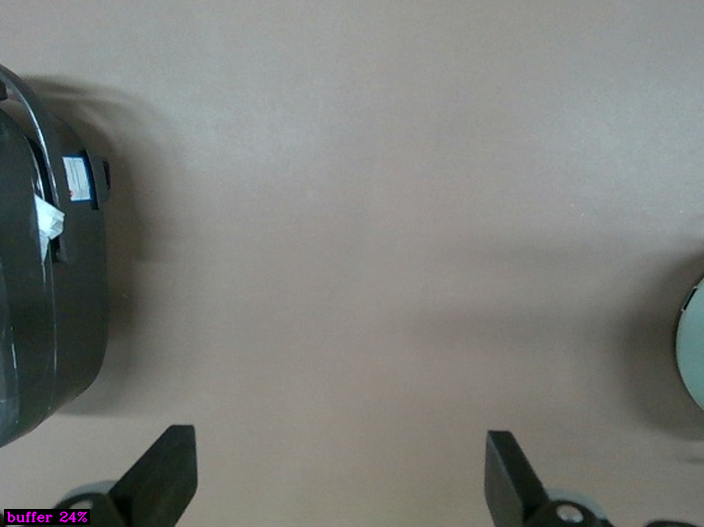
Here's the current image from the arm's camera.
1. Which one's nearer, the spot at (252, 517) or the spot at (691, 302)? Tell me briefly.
The spot at (691, 302), by the look of it.
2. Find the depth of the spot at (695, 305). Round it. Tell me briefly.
Somewhere near 0.55 metres.
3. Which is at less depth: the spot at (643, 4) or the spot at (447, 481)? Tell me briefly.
The spot at (643, 4) is in front.
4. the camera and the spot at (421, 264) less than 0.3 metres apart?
no
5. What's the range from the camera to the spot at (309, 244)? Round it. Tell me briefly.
I'd say 0.60 metres.
